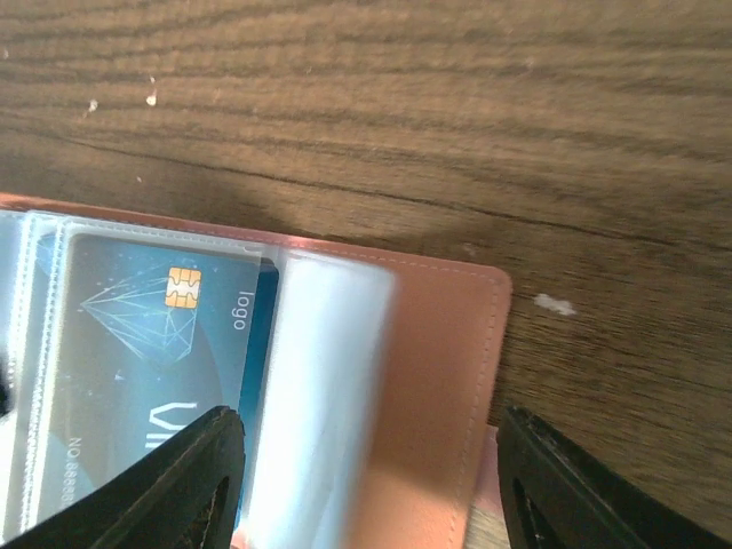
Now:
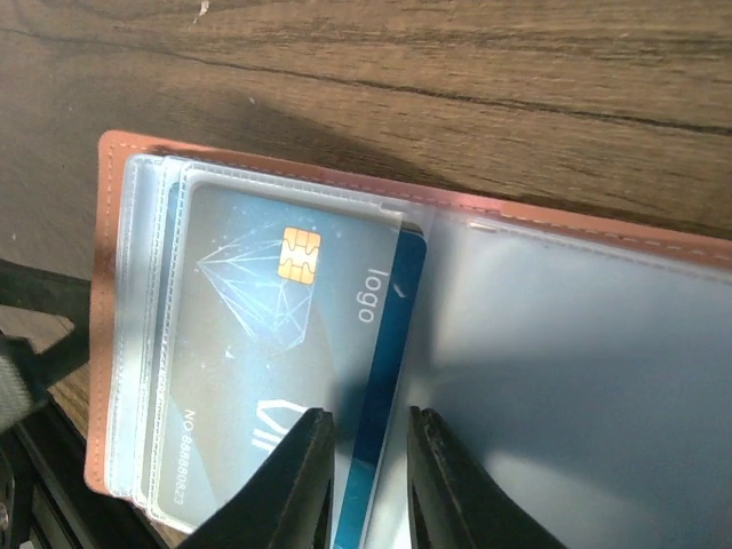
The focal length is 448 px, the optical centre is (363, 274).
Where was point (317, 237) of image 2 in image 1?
[198, 273]
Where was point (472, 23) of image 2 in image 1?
[294, 135]
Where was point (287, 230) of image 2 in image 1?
[172, 269]
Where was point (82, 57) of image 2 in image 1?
out of view
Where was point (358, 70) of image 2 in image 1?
[221, 160]
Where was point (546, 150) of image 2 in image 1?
[341, 213]
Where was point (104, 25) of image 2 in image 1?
out of view
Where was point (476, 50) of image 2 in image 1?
[297, 152]
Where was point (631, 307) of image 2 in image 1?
[388, 301]
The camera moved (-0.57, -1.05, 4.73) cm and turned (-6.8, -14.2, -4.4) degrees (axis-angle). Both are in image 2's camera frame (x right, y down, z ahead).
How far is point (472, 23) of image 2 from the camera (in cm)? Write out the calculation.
Match in image 1: (294, 135)
Lens distortion: small
Corrected for the turn = (294, 135) rotated by (6.8, 14.2, 4.4) degrees = (419, 74)
Disparity in x = 419 - 472 = -53 px
Pixels from centre = 419 - 363 = 56 px
Depth = (focal length · move right - pixels from centre · move ahead) / disparity = (448 · (-0.57) - 56 · 4.73) / (-53) = (-255.36 - 264.88) / (-53) = -520.24 / (-53) = 9.8 cm
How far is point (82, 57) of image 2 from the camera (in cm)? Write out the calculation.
Match in image 1: out of view, so can't triangulate
Depth ≈ 20.2 cm
